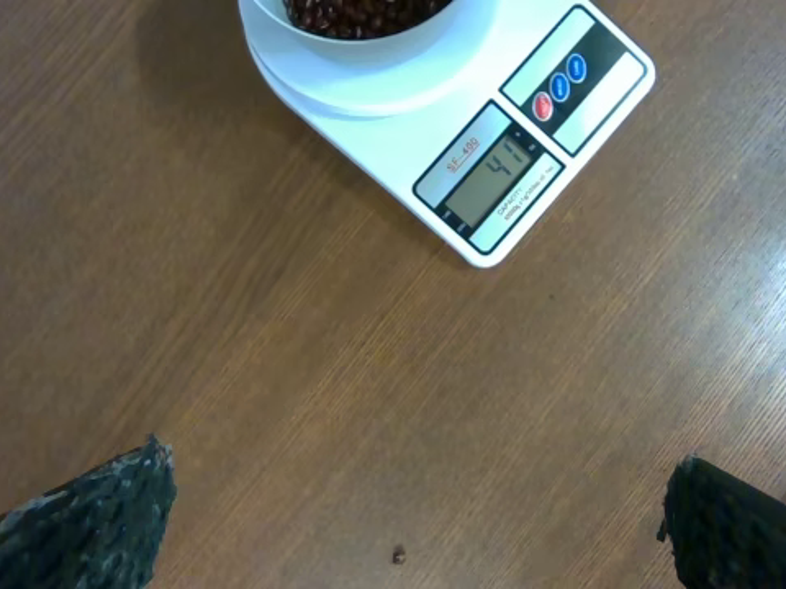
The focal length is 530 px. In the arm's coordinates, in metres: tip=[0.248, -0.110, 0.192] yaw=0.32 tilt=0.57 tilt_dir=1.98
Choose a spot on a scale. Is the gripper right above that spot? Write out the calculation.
Scale: pixel (472, 112)
Where the gripper would land: (446, 396)
Gap right in the picture ≈ 0.012 m
Gap up in the picture ≈ 0.154 m
Picture right, in the arm's axes = (cos(yaw), sin(yaw)) = (cos(0.32), sin(0.32)) = (0.949, 0.315)
Picture up, in the arm's axes = (-sin(yaw), cos(yaw)) = (-0.315, 0.949)
Move = gap right * picture right + gap up * picture up = 0.012 * (0.949, 0.315) + 0.154 * (-0.315, 0.949) = (-0.037, 0.150) m
New position = tip + move = (0.248, -0.110) + (-0.037, 0.150) = (0.211, 0.040) m
Distance to move = sqrt((-0.037)^2 + 0.150^2) = 0.154 m
Lined up (within 0.02 m)? 0.154 >= 0.02, so no
